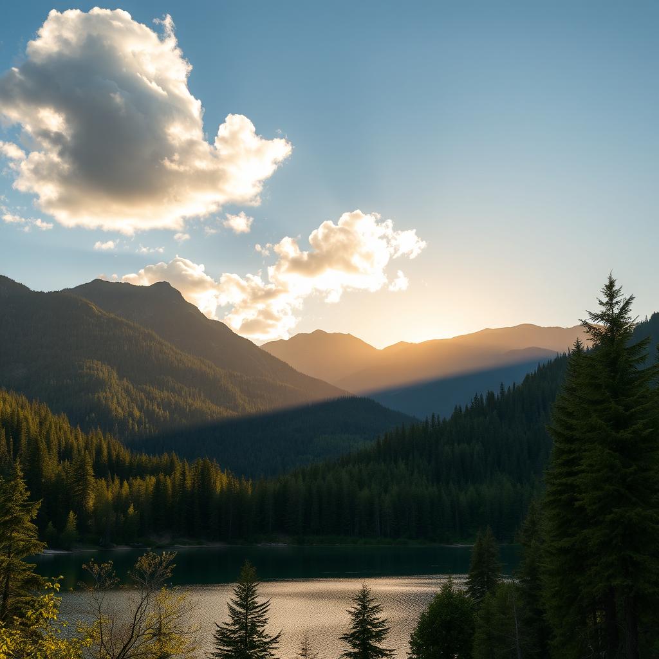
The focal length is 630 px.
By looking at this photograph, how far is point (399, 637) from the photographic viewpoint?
209 feet

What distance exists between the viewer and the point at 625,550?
2753 centimetres

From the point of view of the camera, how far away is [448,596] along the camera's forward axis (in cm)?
4966

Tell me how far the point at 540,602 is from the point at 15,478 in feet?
115

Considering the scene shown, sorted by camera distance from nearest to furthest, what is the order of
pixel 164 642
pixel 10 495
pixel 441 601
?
pixel 164 642 < pixel 10 495 < pixel 441 601

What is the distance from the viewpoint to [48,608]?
837 inches

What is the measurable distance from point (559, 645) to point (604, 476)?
9.85 m

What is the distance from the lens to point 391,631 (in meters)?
66.2

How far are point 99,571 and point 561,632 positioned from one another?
2223 centimetres

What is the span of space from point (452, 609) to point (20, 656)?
118 ft

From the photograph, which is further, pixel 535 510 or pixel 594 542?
pixel 535 510

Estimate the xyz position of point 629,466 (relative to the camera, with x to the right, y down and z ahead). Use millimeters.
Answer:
(13795, 6284, 28766)

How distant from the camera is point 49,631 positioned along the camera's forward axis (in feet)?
67.8

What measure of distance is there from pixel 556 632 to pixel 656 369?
1403 cm

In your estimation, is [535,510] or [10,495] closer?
[10,495]

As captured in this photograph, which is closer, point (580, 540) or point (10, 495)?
point (580, 540)

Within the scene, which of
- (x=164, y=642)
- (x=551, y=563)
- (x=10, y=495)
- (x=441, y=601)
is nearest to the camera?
(x=164, y=642)

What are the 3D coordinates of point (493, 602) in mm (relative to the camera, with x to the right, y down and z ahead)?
(11622, 19264, 44250)

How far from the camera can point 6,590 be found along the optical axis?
38.8 m

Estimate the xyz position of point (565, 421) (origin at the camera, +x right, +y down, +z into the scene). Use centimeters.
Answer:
(1264, 492, 3356)

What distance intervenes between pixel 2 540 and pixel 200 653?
2477 centimetres

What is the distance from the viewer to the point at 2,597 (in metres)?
38.7

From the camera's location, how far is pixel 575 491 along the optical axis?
31344mm
